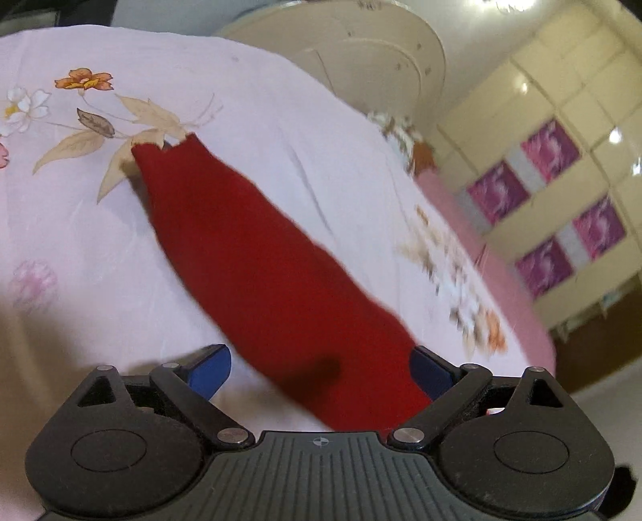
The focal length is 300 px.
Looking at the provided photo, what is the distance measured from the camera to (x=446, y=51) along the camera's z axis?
123.7cm

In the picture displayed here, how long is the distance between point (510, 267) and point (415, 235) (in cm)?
239.2

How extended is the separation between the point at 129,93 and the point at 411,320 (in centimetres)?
25.8

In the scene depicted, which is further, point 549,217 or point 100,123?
point 549,217

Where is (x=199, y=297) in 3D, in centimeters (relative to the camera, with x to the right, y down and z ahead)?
(-5.1, 0.8, 11.9)

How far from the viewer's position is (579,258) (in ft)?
5.831

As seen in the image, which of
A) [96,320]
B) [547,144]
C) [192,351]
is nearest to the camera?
[96,320]

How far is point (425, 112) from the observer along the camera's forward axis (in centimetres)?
173.6

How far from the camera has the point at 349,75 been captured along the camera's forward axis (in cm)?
102.5

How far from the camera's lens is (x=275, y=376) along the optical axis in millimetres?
125

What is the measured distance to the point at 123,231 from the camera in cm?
10.6

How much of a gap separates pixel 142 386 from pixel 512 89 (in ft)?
8.884

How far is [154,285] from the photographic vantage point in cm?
10.8

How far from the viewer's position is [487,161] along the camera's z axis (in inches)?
79.62

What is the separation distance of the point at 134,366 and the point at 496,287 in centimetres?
146.3

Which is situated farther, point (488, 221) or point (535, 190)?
point (488, 221)

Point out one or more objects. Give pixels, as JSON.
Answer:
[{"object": "red sleeve", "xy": [249, 249]}]

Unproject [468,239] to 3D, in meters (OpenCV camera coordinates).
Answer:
(0.830, -0.221, 1.554)
